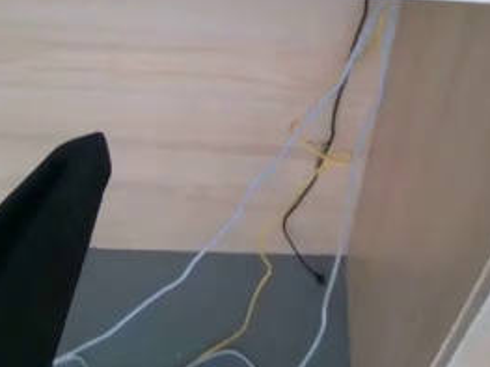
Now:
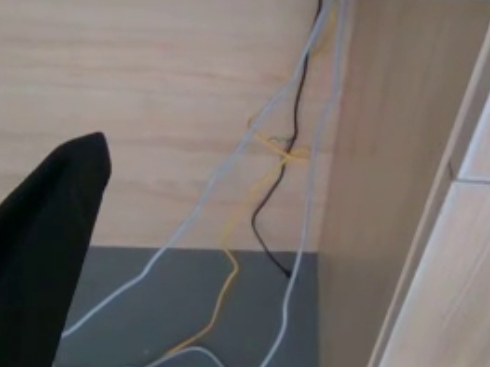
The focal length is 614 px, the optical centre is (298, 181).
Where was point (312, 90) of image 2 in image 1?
[352, 94]
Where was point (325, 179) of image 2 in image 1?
[359, 183]
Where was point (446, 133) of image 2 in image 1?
out of view
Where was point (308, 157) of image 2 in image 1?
[349, 161]
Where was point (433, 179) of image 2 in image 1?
out of view
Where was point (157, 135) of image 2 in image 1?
[194, 138]
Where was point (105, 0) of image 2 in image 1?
[152, 5]
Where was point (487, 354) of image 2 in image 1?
out of view
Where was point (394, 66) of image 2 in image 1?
[464, 72]
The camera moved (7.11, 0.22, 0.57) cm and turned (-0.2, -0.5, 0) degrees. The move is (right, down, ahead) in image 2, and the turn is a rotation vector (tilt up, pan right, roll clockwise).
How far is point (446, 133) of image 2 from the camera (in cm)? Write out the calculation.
In image 1: out of view, so can't triangulate
Estimated depth: about 38.7 cm
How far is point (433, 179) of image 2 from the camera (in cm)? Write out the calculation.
In image 1: out of view, so can't triangulate
Estimated depth: about 40.8 cm
